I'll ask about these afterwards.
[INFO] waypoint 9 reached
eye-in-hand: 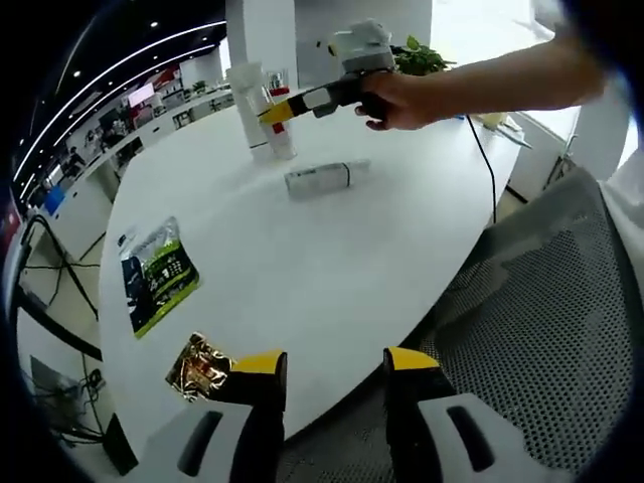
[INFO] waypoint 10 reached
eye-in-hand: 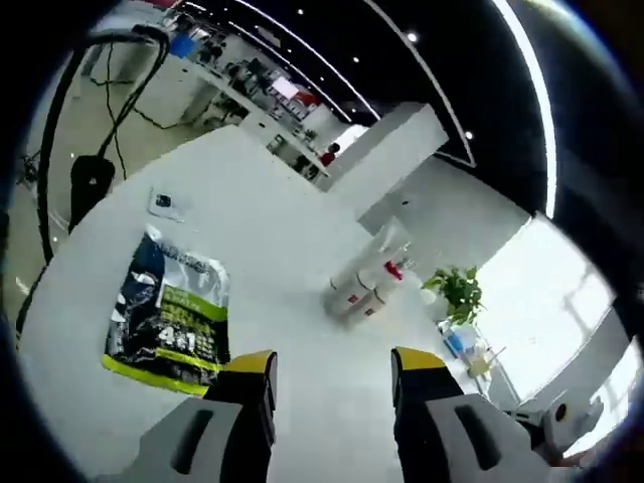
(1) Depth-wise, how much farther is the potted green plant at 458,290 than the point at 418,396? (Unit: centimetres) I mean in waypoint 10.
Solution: The potted green plant at 458,290 is farther by 92.3cm.
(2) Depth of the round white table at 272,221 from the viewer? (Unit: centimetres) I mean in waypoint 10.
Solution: I'd estimate 43.0cm.
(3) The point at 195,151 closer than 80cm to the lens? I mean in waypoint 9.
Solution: Yes
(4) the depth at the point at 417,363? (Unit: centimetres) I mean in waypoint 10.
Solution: It's roughly 8.6cm from the lens.
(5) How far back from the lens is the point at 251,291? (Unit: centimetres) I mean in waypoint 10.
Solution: Around 25.1cm.
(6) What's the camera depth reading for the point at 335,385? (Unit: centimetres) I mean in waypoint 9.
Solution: The point at 335,385 sits about 13.6cm away.
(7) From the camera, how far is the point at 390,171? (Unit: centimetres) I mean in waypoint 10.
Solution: It's about 267.6cm away.
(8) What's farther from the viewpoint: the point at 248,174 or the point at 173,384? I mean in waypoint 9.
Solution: It's the point at 248,174.
